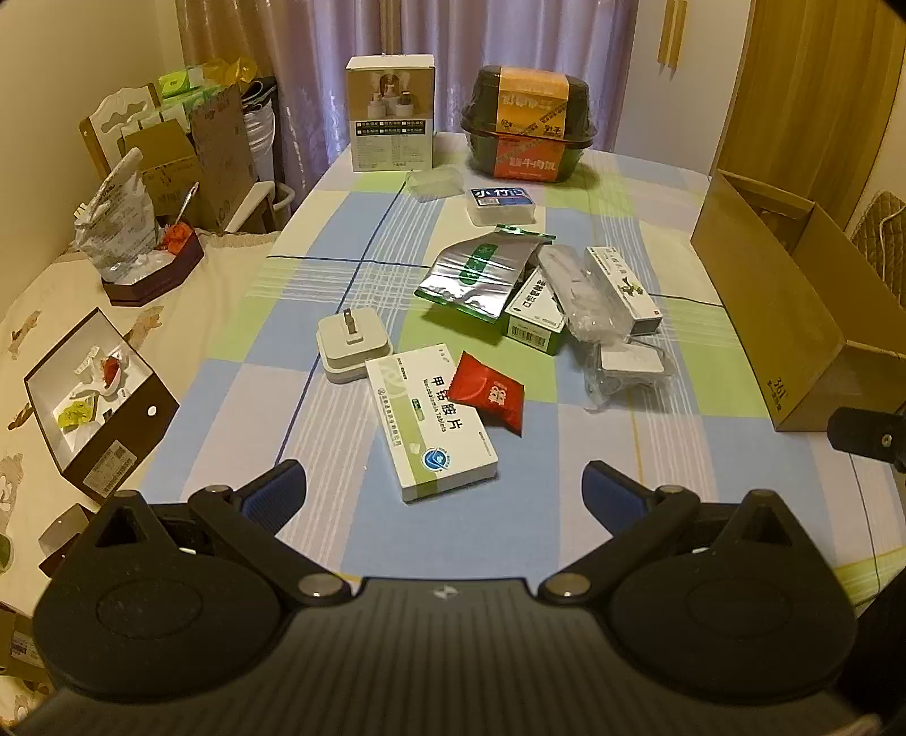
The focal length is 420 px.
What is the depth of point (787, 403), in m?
0.310
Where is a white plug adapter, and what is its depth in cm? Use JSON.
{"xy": [354, 346], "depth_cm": 35.5}
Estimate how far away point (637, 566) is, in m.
0.065
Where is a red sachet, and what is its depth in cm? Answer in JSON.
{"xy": [490, 394], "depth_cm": 32.0}
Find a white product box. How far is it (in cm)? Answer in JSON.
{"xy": [391, 114], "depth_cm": 56.0}
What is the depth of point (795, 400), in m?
0.298
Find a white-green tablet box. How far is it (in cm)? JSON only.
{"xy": [434, 422], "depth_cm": 30.8}
